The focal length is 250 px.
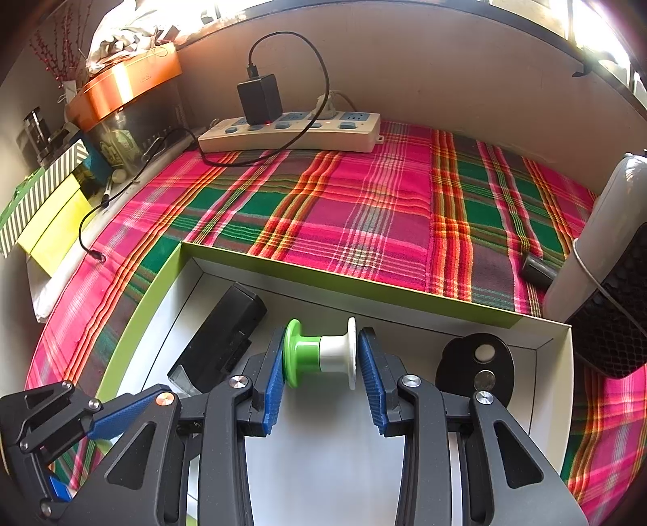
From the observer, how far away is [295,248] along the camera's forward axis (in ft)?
0.577

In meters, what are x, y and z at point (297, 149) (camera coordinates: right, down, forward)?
(-0.029, -0.144, 0.269)

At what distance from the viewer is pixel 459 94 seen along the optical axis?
23.4 centimetres

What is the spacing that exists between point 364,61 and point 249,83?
0.159 metres

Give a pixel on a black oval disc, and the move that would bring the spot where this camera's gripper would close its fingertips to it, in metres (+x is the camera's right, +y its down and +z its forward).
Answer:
[477,364], offset (0.070, 0.006, -0.037)

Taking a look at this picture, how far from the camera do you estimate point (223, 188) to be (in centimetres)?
24.2

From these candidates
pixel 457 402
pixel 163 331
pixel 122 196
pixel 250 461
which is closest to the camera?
pixel 457 402

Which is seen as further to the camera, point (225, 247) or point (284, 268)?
point (225, 247)

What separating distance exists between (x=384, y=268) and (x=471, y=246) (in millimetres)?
72

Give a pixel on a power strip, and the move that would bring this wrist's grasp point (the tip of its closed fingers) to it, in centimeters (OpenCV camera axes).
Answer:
[291,134], offset (-3.6, -19.7, 12.9)

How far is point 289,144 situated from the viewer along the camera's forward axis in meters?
0.247

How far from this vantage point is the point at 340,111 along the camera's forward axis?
0.913ft

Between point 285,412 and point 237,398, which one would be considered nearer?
point 237,398

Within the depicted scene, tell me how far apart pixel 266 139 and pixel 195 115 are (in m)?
0.265

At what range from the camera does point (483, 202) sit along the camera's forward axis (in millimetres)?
190

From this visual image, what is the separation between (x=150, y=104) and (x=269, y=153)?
11.52 inches

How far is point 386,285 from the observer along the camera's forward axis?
108 millimetres

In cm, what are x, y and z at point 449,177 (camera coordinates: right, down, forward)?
(12.9, -9.6, 21.5)

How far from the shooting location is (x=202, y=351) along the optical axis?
0.110 metres
